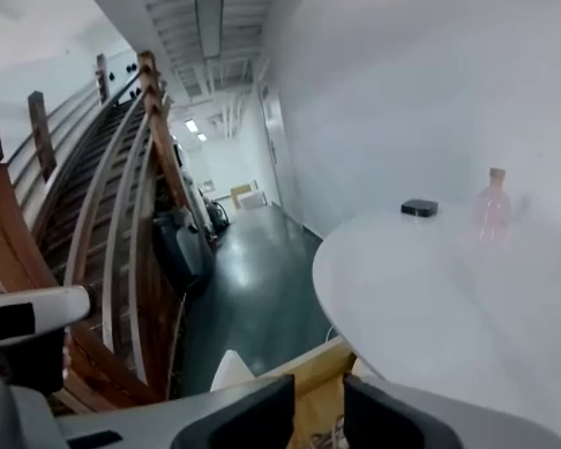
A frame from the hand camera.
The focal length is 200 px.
- Check if the small dark box is closer to camera than the spot at <229, 333>. (yes/no)
= Yes
- How much extra depth does the spot at <263, 359> have over the white rounded counter @ <469, 305>? Measure in centimeters. Digits only.
= 78.9
- Which is nearest the camera out of the spot at <269, 254> and the spot at <380, 175>?
= spot at <380, 175>
- Between the spot at <147, 213> and the spot at <297, 351>, which is further from where the shot was taken?
= spot at <147, 213>
- Is there a pale pink bottle in this image? (yes/no)
= Yes
